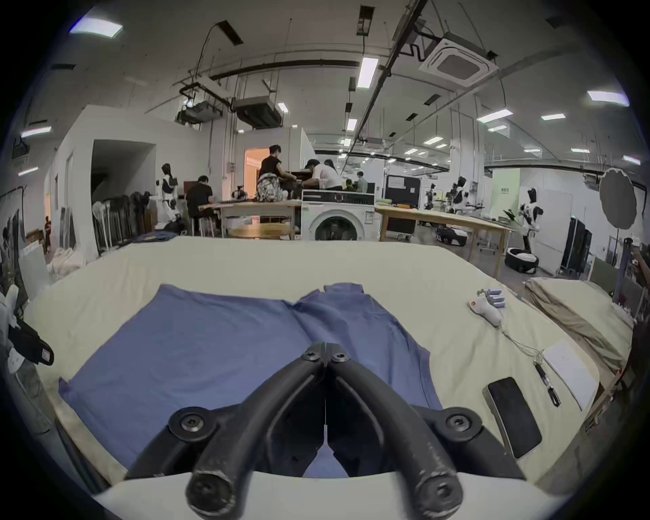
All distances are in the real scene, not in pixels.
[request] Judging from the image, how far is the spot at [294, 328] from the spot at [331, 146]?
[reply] Somewhere around 360.2 in.
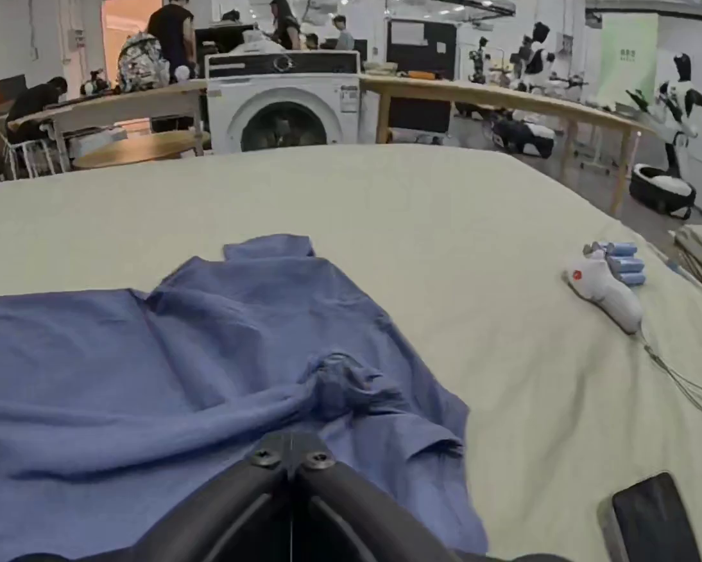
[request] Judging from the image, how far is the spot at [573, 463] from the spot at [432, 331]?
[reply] Somewhere around 6.8 in.
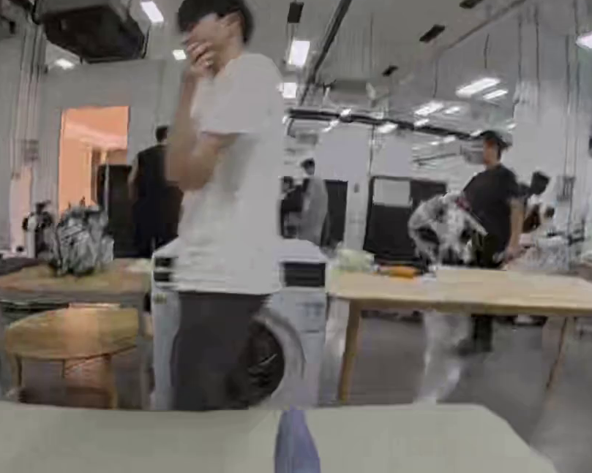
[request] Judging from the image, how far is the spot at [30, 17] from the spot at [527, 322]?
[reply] Somewhere around 286.8 in.
